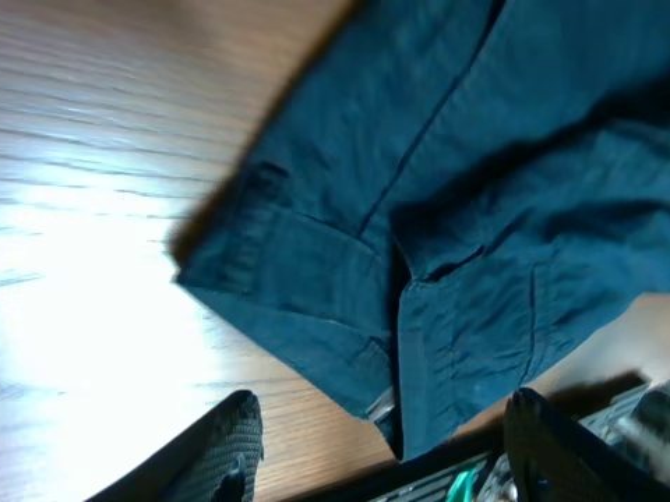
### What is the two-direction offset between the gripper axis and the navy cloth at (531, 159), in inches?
3.1 right; 0.4 up

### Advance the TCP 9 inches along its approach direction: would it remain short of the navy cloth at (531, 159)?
nope

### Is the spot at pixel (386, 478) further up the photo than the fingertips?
nope

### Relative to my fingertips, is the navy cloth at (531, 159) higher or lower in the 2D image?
higher

